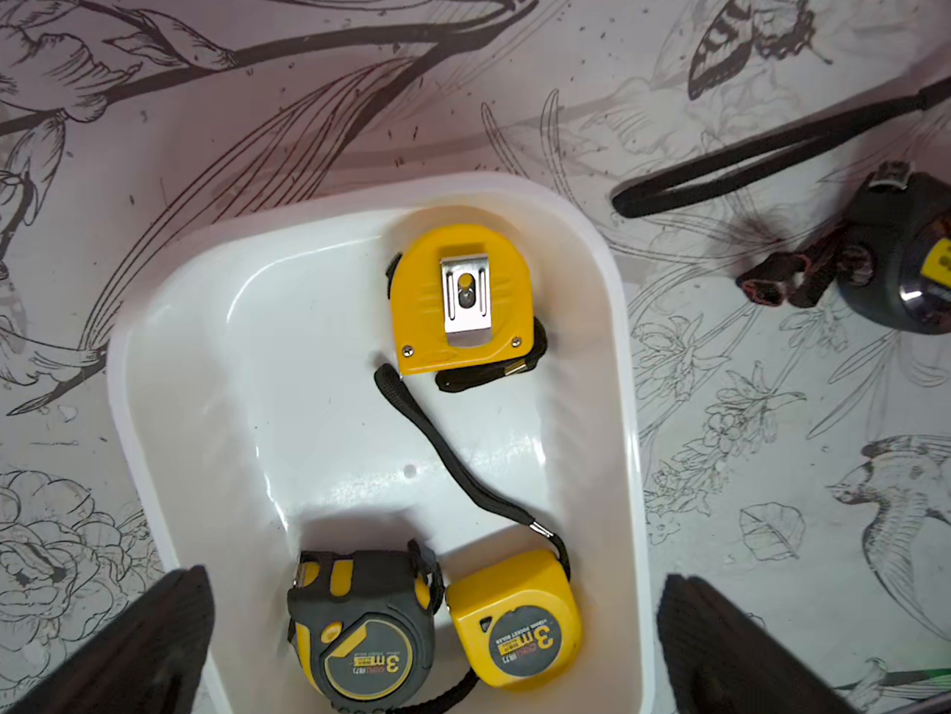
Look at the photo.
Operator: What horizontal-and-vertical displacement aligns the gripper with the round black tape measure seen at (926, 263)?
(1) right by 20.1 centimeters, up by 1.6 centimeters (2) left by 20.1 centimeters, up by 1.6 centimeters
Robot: (1) right by 20.1 centimeters, up by 1.6 centimeters
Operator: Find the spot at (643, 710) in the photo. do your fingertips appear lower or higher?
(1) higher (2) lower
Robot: (1) higher
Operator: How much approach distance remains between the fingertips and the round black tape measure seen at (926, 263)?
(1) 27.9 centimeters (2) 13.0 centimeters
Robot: (2) 13.0 centimeters
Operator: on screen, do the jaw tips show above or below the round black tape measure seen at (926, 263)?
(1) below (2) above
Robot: (1) below
